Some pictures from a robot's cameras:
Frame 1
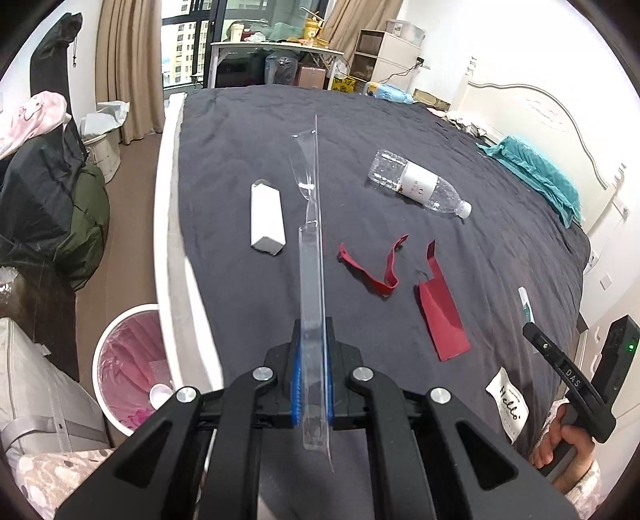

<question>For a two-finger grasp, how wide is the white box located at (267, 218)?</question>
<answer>4.1 centimeters</answer>
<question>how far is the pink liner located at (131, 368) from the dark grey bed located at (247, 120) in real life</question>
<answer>66.4 centimeters</answer>
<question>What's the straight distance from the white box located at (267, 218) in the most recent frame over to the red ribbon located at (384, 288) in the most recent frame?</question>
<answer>15.7 centimeters</answer>
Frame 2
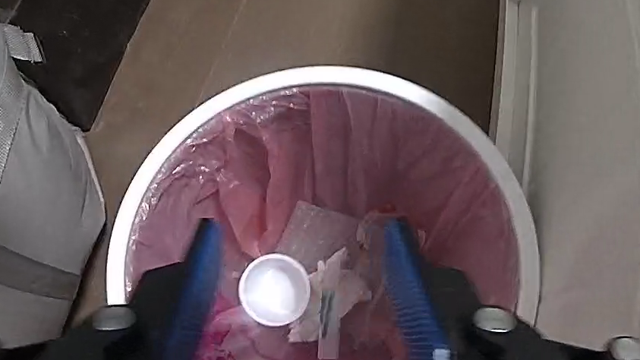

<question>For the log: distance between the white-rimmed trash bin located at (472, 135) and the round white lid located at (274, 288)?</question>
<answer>24.8 centimeters</answer>
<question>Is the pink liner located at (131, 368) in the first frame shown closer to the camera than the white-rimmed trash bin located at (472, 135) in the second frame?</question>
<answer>no</answer>
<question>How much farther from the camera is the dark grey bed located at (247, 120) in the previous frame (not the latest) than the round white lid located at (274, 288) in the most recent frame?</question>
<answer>11.0 centimeters</answer>
